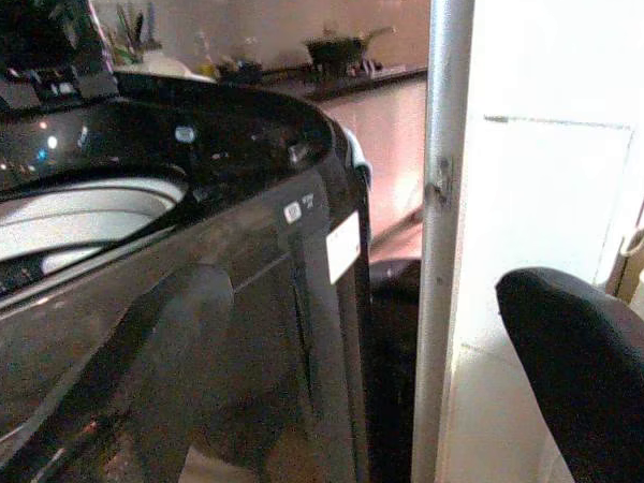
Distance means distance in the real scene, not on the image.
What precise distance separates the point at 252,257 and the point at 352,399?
25.1 centimetres

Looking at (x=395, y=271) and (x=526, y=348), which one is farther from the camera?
(x=395, y=271)

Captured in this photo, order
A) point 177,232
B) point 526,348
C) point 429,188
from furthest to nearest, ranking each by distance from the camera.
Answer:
1. point 429,188
2. point 177,232
3. point 526,348

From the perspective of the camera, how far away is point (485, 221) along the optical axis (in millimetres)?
429

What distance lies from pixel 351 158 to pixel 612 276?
255mm

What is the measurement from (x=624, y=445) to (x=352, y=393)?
0.432m

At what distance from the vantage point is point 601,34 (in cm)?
31.6

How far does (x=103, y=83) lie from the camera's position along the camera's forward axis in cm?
58.1

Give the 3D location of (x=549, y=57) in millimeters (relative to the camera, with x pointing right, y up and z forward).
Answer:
(180, 146, 342)

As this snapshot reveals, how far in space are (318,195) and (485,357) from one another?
29.9cm

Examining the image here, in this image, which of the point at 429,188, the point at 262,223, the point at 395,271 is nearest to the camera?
the point at 262,223

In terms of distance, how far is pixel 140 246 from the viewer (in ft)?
0.773

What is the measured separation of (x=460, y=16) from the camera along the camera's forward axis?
0.361 meters

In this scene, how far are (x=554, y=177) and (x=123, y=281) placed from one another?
13.68 inches

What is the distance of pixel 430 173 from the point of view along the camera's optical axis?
0.446m

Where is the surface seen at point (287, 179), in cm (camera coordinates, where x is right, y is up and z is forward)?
(-2.5, 4.5, 32.1)

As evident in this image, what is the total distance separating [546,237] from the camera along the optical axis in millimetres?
401

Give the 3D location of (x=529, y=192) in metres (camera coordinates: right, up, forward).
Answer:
(0.190, 0.045, 0.394)

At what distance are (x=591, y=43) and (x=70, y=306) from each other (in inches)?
15.13

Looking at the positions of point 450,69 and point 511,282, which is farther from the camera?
point 450,69

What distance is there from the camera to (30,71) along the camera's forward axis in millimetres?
527

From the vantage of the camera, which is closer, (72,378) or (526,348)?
(72,378)

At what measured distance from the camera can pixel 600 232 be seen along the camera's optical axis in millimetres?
370
